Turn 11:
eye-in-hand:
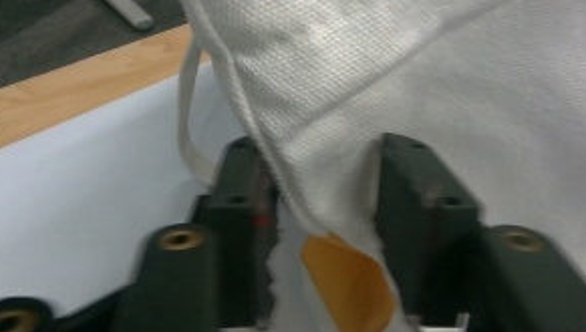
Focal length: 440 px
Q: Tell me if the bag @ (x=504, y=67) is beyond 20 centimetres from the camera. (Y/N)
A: N
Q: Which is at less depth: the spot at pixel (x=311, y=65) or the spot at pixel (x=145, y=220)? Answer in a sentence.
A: That would be the spot at pixel (x=311, y=65).
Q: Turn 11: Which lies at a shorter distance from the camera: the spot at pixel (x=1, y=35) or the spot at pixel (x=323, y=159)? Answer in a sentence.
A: The spot at pixel (x=323, y=159) is closest.
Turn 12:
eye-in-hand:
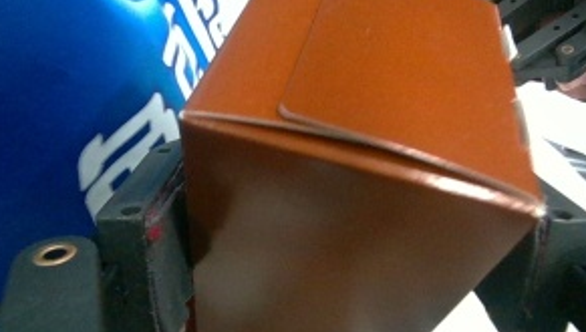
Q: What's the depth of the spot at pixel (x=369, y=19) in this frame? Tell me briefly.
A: Depth: 8.1 centimetres.
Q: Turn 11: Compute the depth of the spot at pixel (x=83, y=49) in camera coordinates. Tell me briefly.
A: 131.0 centimetres.
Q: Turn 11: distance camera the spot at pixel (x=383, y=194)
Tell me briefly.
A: About 10.0 centimetres.
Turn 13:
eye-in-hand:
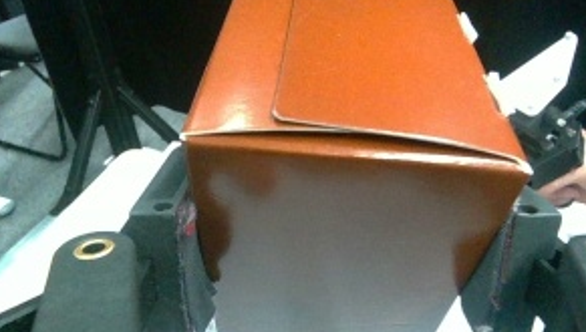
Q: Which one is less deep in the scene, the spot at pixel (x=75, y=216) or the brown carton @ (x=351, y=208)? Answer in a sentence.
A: The brown carton @ (x=351, y=208) is closer to the camera.
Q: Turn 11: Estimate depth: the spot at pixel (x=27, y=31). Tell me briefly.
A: Somewhere near 132.1 centimetres.
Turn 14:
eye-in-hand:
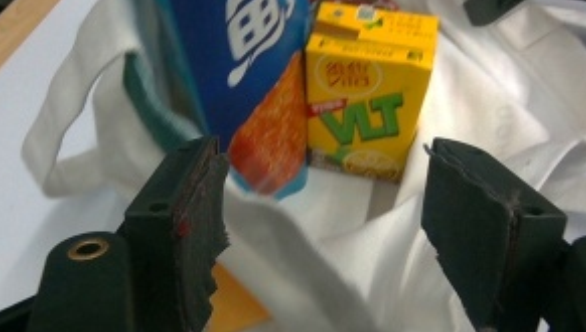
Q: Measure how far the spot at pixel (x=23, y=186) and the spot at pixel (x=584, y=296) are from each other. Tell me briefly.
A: approx 34.1 centimetres
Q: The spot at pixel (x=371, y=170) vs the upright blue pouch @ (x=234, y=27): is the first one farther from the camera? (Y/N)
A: Y
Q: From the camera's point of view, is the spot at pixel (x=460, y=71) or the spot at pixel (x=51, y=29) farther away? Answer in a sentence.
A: That's the spot at pixel (x=51, y=29).
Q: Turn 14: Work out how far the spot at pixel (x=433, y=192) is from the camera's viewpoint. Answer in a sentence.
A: The depth is 10.1 centimetres.
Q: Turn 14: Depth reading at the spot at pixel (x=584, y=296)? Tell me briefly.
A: Close to 6.4 centimetres.
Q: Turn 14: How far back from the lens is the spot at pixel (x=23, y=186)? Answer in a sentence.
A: It's roughly 30.9 centimetres from the lens.
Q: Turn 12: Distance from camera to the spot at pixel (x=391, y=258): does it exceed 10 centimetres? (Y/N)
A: N
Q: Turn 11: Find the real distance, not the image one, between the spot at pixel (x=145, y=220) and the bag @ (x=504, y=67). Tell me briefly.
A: Straight line: 20.5 centimetres.
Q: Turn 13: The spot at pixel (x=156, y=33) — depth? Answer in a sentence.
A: I'd say 154.2 centimetres.
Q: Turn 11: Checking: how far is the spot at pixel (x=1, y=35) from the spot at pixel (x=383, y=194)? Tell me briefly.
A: Around 154.2 centimetres.
